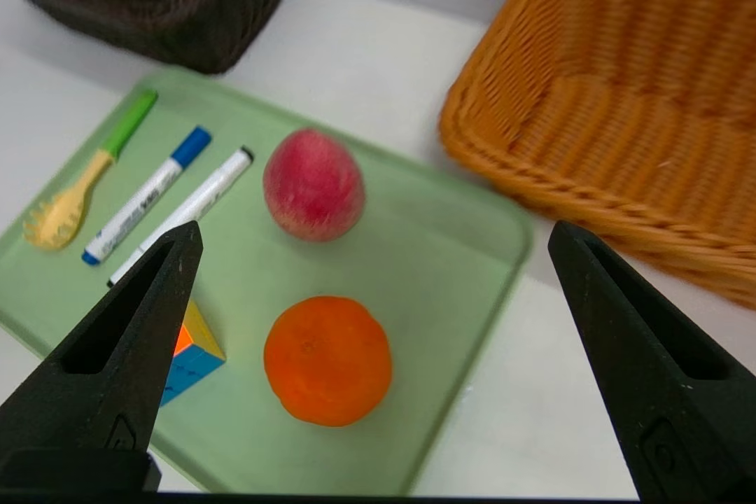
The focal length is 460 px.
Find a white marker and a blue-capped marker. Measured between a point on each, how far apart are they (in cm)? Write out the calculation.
White marker: pixel (195, 205), depth ≈ 35.6 cm
Blue-capped marker: pixel (133, 211), depth ≈ 36.3 cm
Difference in the image plane ≈ 5.2 cm
Depth difference = 36.3 - 35.6 = 0.7 cm
Straight-line distance = √(difference in the image plane² + depth difference²) = √(5.2² + 0.7²) = 5.2 cm
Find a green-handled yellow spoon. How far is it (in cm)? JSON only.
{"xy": [52, 225], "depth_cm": 36.9}
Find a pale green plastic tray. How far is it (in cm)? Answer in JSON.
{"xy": [425, 261], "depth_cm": 33.3}
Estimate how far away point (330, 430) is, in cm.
29.4
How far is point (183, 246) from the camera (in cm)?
11.4
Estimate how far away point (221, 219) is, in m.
0.364
